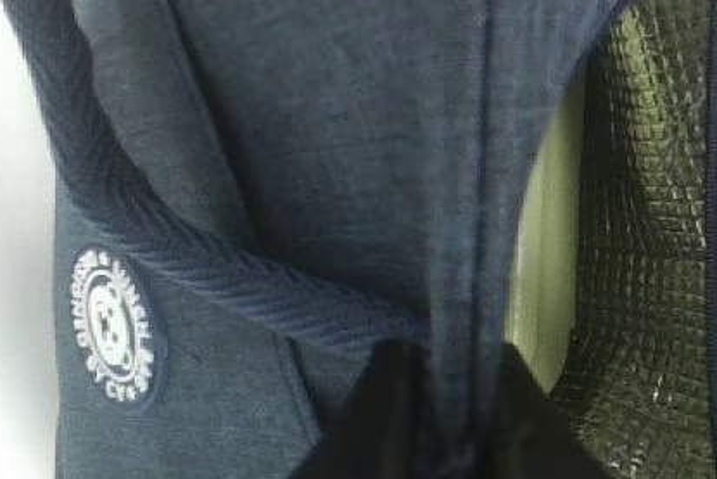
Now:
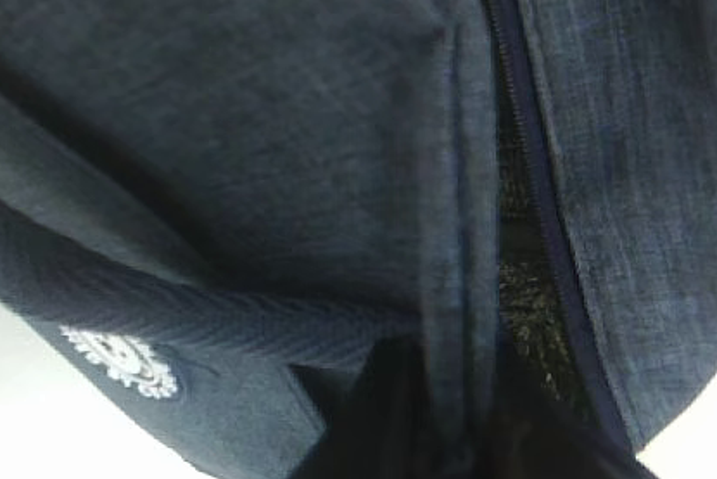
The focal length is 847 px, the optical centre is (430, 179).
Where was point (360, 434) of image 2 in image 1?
on the gripper
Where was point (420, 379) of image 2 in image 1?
on the gripper
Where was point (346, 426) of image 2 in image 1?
on the gripper
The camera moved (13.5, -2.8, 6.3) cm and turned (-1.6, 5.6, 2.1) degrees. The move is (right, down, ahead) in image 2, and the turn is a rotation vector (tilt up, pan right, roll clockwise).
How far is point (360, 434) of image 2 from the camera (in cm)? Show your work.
Same point in image 1: it moves with the camera, so can't triangulate
Depth by eye: about 9.1 cm
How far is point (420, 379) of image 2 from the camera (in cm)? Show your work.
Same point in image 1: it moves with the camera, so can't triangulate
Depth by eye: about 10.5 cm
